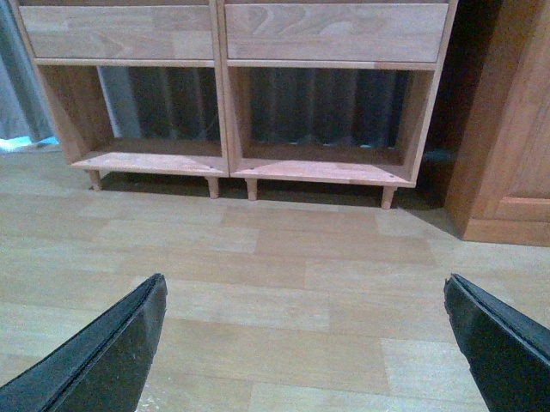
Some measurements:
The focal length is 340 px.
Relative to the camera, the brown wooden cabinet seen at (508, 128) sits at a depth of 82 centimetres.
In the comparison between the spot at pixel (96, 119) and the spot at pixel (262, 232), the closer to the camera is the spot at pixel (262, 232).
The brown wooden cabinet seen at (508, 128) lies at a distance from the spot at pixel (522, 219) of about 28 centimetres.
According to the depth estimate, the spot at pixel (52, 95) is 109 centimetres from the camera.
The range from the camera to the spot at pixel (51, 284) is 86 centimetres.
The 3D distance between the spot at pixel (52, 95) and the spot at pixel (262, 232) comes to 81 centimetres.
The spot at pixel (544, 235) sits 94 centimetres from the camera.
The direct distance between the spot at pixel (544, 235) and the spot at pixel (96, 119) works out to 152 centimetres.
